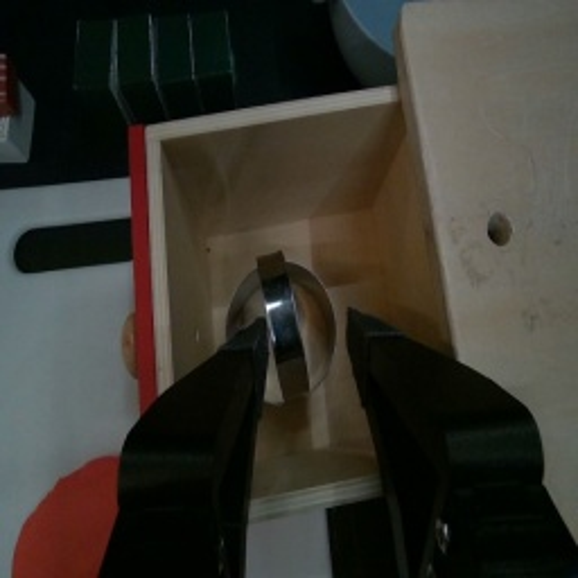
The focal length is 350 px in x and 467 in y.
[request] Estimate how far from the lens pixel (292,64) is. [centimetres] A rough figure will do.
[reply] 27 centimetres
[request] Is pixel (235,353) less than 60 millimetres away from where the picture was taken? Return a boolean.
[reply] false
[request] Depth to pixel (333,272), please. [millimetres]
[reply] 222 millimetres
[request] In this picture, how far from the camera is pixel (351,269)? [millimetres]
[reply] 223 millimetres
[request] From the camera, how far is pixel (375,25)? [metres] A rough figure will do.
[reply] 0.27 metres
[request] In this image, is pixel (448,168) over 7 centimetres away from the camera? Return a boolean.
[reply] true
